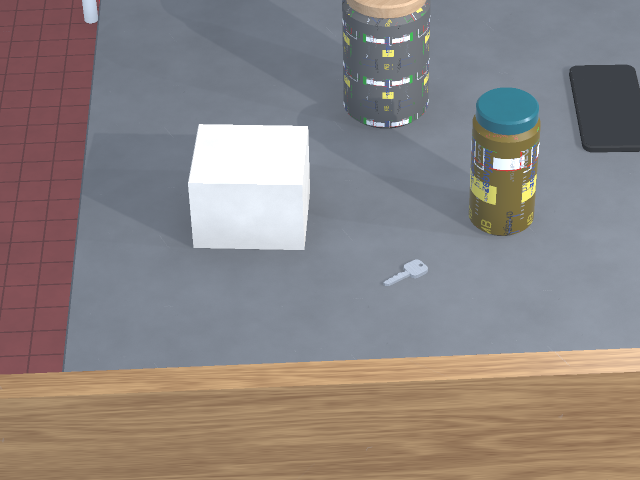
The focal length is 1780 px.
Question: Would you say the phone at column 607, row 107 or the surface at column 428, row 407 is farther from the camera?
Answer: The phone at column 607, row 107.

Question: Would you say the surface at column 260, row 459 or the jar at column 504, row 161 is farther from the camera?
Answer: The jar at column 504, row 161.

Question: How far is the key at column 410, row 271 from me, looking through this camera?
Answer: Approximately 1.63 metres.

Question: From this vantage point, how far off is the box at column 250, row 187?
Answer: Approximately 1.61 metres.

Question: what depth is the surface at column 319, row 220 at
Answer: Approximately 1.69 metres.

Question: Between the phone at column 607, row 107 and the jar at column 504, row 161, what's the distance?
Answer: Approximately 0.25 metres.

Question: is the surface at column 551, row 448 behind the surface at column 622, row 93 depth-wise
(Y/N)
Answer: N.

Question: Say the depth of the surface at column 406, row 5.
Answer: Approximately 1.71 metres.

